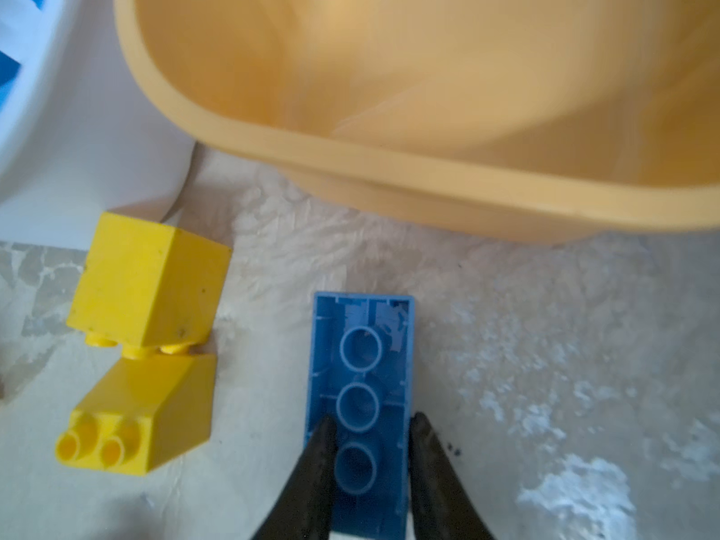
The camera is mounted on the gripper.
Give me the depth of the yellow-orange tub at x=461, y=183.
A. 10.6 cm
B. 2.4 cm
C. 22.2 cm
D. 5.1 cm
D
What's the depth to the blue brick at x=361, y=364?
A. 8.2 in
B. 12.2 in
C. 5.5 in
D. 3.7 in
D
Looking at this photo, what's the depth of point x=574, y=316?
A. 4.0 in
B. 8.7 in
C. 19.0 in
A
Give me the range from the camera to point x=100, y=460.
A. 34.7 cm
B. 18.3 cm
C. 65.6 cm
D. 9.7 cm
D
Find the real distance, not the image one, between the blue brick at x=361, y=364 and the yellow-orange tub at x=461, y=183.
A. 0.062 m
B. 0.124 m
A
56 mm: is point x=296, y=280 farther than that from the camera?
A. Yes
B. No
A
